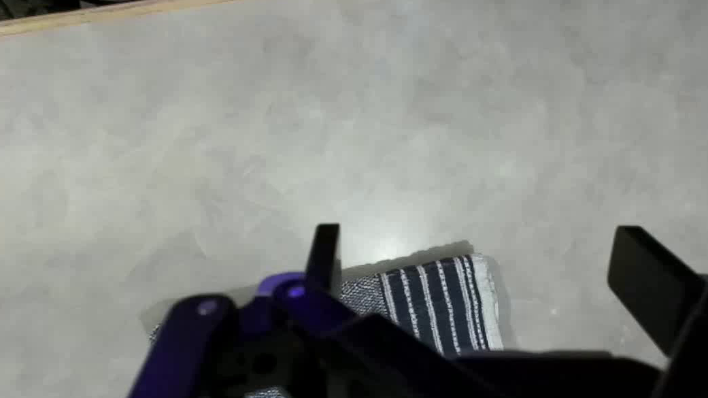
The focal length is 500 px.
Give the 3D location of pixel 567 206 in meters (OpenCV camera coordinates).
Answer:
(0.243, 0.009, 0.554)

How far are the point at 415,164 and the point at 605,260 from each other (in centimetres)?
26.9

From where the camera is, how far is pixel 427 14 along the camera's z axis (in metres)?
0.483

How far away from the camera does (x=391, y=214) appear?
0.511 m

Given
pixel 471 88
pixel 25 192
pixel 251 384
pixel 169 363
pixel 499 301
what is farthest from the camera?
pixel 499 301

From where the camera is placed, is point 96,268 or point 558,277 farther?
point 558,277

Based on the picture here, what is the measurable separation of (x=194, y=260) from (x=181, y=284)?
0.081 ft

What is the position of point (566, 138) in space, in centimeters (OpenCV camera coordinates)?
(23.6, -6.7, 53.8)

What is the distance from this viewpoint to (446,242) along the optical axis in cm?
52.9

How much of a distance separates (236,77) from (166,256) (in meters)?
0.175

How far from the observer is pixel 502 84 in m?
0.512

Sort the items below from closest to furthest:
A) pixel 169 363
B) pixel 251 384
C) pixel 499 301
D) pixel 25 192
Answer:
pixel 169 363 < pixel 251 384 < pixel 25 192 < pixel 499 301

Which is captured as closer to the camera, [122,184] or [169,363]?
[169,363]

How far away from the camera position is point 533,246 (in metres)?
0.553

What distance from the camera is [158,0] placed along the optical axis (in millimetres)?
435

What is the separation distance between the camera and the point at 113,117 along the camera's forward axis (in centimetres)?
44.4

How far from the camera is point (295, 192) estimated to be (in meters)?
0.487

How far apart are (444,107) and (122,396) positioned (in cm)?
41.4

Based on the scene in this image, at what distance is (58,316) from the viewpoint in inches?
18.23

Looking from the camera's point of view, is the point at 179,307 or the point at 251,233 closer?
the point at 179,307

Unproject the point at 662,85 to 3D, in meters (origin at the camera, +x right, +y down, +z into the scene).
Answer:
(0.357, -0.132, 0.553)

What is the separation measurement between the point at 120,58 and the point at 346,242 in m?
0.261

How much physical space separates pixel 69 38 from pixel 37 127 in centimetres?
7.9
